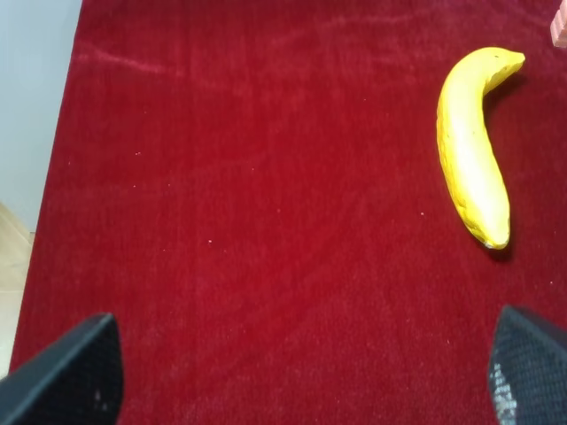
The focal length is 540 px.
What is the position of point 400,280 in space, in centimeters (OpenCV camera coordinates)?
(8.6, 5.1, 39.2)

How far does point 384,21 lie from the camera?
518mm

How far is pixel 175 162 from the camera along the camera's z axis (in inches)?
17.36

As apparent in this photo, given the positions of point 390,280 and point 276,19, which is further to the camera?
point 276,19

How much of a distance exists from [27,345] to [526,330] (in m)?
0.353

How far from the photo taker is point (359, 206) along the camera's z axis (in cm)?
41.9

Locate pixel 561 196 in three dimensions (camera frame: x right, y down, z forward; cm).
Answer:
(21.4, -1.1, 41.8)

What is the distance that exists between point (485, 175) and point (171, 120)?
0.841 feet

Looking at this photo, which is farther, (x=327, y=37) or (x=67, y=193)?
(x=327, y=37)

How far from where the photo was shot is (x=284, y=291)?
38.8cm

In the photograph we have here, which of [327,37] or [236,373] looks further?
[327,37]

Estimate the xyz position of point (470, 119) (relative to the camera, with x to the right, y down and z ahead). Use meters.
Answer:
(0.142, -0.068, 0.411)

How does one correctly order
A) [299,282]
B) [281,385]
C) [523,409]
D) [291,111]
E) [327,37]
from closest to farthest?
[523,409] < [281,385] < [299,282] < [291,111] < [327,37]

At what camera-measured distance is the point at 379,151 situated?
44.4cm

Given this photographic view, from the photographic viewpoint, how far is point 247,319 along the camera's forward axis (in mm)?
380

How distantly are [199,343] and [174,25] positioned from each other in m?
0.312

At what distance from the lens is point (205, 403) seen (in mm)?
353

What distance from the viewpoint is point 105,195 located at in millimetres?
426

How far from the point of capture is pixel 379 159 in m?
0.440

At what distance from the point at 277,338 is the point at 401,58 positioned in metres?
0.281

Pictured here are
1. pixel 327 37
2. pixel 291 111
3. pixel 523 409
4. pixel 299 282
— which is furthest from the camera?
pixel 327 37

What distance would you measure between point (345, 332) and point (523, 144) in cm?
21.6

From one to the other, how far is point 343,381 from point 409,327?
0.197 ft
